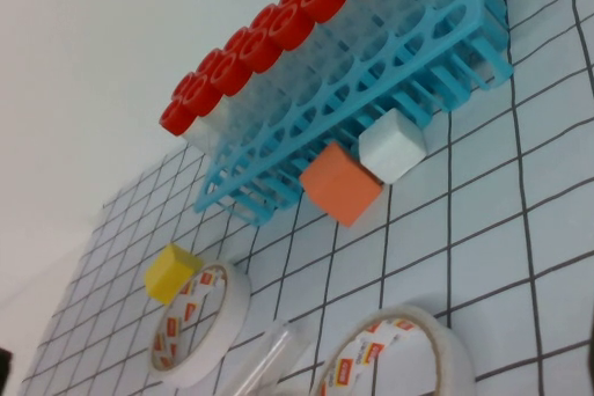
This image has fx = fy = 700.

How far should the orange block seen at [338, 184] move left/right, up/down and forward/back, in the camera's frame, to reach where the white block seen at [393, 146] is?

0.033 meters right, 0.024 meters up, 0.008 meters back.

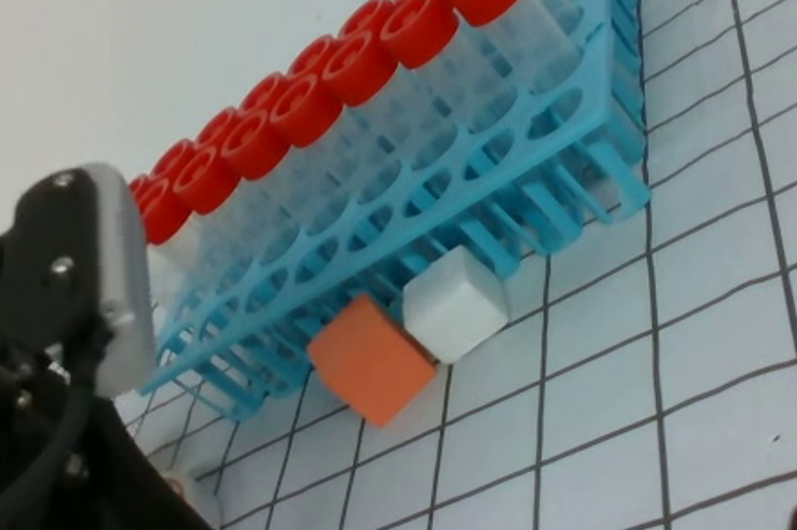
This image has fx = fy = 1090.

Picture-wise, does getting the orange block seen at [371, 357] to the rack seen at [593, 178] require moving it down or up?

Up.

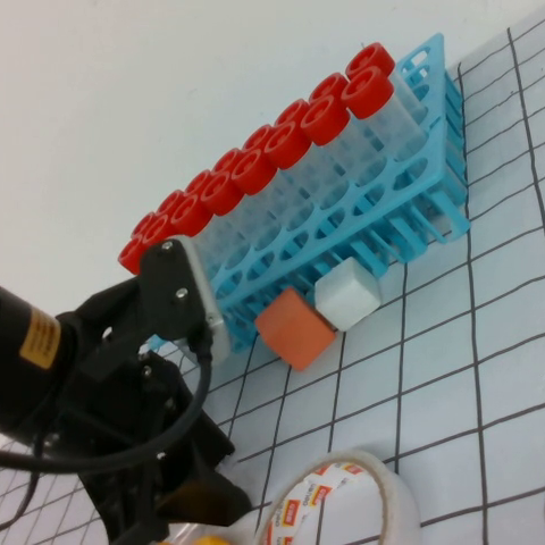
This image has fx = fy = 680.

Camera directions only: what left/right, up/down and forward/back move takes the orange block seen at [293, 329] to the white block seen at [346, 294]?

0.033 meters right, 0.022 meters up, 0.007 meters back.

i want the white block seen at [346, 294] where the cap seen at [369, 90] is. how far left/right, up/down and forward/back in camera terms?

0.012 meters right, 0.121 meters up, 0.021 meters back.

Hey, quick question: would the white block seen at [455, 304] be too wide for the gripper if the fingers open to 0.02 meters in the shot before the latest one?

Yes.

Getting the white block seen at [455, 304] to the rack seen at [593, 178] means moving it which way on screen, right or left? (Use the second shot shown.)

Right.

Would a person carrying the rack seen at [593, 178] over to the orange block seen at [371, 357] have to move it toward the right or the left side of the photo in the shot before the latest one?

Left.

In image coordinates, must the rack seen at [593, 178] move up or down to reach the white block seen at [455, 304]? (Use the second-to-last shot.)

Down.

